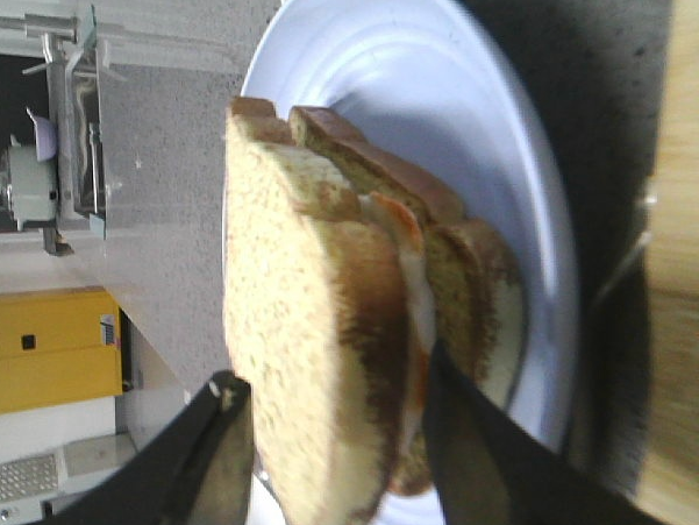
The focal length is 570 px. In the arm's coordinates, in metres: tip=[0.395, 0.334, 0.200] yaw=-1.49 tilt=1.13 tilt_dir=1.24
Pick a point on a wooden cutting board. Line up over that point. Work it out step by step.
Wooden cutting board: at (669, 483)
Spot straight below the gripper: (384, 404)
Error right in the picture ≈ 0.028 m
Error up in the picture ≈ -0.016 m
Picture right, in the arm's axes = (cos(yaw), sin(yaw)) = (cos(-1.49), sin(-1.49)) = (0.081, -0.997)
Picture up, in the arm's axes = (-sin(yaw), cos(yaw)) = (0.997, 0.081)
Move = error right × picture right + error up × picture up = 0.028 × (0.081, -0.997) + (-0.016) × (0.997, 0.081) = (-0.014, -0.029) m
New position = tip + move = (0.395, 0.334) + (-0.014, -0.029) = (0.381, 0.305) m
Distance to move = √((-0.014)² + (-0.029)²) = 0.032 m
Lined up to begin with (within 0.02 m)? 0.032 ≥ 0.02, so no
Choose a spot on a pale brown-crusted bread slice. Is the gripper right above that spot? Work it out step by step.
Pale brown-crusted bread slice: at (315, 302)
Spot straight below the gripper: (384, 404)
Error right in the picture ≈ -0.014 m
Error up in the picture ≈ 0.021 m
Picture right, in the arm's axes = (cos(yaw), sin(yaw)) = (cos(-1.49), sin(-1.49)) = (0.081, -0.997)
Picture up, in the arm's axes = (-sin(yaw), cos(yaw)) = (0.997, 0.081)
Move = error right × picture right + error up × picture up = -0.014 × (0.081, -0.997) + 0.021 × (0.997, 0.081) = (0.020, 0.016) m
New position = tip + move = (0.395, 0.334) + (0.020, 0.016) = (0.415, 0.350) m
Distance to move = √(0.020² + 0.016²) = 0.026 m
Lined up (within 0.02 m)? 0.026 ≥ 0.02, so no
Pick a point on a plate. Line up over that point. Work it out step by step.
Plate: at (398, 58)
Spot straight below the gripper: (384, 404)
Error right in the picture ≈ -0.063 m, ignoring height (the point only appears right of the landing spot because of the viewpoint)
Error up in the picture ≈ 0.100 m
Picture right, in the arm's axes = (cos(yaw), sin(yaw)) = (cos(-1.49), sin(-1.49)) = (0.081, -0.997)
Picture up, in the arm's axes = (-sin(yaw), cos(yaw)) = (0.997, 0.081)
Move = error right × picture right + error up × picture up = -0.063 × (0.081, -0.997) + 0.100 × (0.997, 0.081) = (0.095, 0.071) m
New position = tip + move = (0.395, 0.334) + (0.095, 0.071) = (0.490, 0.405) m
Distance to move = √(0.095² + 0.071²) = 0.119 m
Lined up to begin with (within 0.02 m)? 0.119 ≥ 0.02, so no
